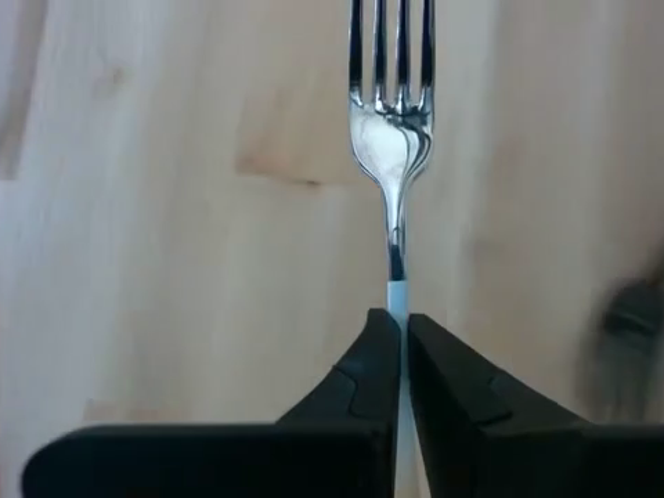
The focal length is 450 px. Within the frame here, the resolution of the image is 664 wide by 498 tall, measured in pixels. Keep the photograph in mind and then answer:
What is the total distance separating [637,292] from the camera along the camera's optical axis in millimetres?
144

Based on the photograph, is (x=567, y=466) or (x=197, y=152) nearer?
(x=567, y=466)

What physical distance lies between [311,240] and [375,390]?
100 millimetres

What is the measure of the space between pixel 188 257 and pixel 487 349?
11.2 centimetres

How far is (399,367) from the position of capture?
0.08 metres

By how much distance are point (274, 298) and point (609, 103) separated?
13.8 cm

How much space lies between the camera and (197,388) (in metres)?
0.17

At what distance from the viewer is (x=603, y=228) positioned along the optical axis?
0.486ft

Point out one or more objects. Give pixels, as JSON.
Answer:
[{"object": "blue-handled fork", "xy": [392, 152]}]

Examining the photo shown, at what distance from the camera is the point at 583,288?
0.15 metres

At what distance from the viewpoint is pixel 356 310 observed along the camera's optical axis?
0.16m

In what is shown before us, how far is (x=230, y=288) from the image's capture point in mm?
166

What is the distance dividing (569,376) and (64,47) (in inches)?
8.91

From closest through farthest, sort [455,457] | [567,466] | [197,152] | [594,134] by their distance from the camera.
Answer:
[567,466]
[455,457]
[594,134]
[197,152]

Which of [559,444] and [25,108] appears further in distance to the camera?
[25,108]

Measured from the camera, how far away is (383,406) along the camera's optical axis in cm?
6.2

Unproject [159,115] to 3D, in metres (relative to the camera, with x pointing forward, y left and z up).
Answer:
(0.175, 0.065, 0.051)

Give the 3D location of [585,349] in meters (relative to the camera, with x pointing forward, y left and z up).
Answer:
(0.146, -0.086, -0.034)
